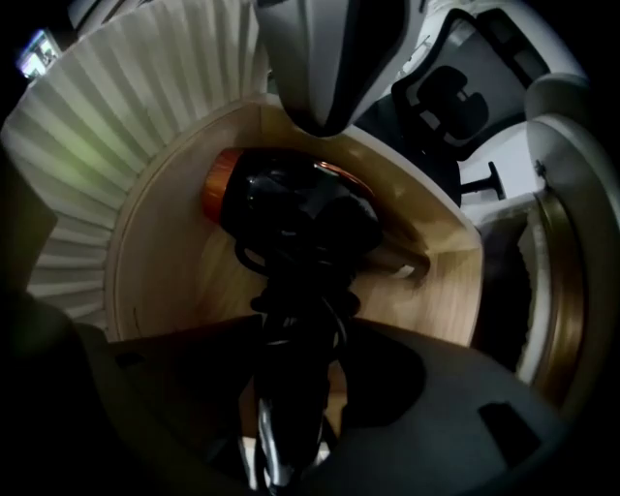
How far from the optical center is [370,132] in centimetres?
36.9

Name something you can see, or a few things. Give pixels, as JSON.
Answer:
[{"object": "orange ring", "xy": [218, 184]}, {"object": "open wooden drawer", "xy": [166, 281]}, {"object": "black hair dryer", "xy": [292, 208]}]
